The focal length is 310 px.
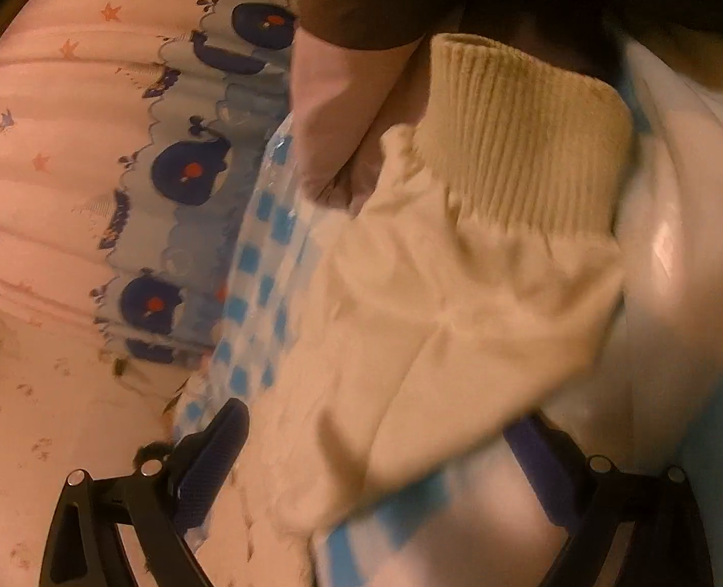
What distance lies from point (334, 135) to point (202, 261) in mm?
811

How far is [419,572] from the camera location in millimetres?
96

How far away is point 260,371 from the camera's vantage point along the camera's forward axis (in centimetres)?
51.6

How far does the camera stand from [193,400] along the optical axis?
0.796 m

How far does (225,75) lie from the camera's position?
0.600m

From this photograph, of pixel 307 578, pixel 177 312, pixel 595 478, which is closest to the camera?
pixel 595 478

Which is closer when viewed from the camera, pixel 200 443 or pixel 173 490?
pixel 173 490

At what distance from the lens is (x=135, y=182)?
0.690 metres

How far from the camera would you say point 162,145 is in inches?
28.02

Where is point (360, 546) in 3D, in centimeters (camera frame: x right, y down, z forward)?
(-0.3, 15.1, 14.1)

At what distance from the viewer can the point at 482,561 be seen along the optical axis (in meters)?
0.075

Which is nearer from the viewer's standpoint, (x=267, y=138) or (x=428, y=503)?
(x=428, y=503)

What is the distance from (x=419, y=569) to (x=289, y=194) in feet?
1.652

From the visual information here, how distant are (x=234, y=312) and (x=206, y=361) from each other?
450 millimetres

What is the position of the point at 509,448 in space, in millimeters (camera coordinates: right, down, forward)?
(51, 53, 90)

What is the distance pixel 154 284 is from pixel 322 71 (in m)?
0.993

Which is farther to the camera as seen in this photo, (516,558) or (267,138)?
(267,138)

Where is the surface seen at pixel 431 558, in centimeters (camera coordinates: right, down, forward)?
(2.9, 11.3, 9.5)

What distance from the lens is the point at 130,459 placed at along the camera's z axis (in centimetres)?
89.4

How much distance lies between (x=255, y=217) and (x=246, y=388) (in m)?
0.345

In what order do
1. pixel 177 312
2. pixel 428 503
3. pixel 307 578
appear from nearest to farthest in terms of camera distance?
pixel 428 503 < pixel 307 578 < pixel 177 312

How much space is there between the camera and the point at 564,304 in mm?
89

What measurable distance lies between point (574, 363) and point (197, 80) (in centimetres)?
96.4
